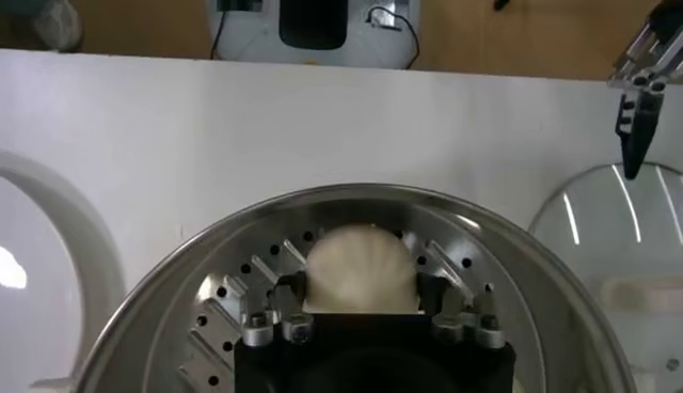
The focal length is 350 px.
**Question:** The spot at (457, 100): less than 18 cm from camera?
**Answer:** No.

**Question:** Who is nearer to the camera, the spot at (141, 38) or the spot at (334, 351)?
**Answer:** Comparing the spot at (141, 38) and the spot at (334, 351), the smaller distance from the camera belongs to the spot at (334, 351).

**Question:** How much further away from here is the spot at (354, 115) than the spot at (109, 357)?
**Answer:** The range offset of the spot at (354, 115) beyond the spot at (109, 357) is 22.7 cm.

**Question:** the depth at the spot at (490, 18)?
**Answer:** Along the camera's viewing axis, the spot at (490, 18) is 118.0 cm out.

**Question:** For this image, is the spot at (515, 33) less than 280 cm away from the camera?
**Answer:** Yes.

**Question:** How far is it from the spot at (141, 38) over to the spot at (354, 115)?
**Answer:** Straight-line distance, the spot at (141, 38) to the spot at (354, 115): 98.4 cm.

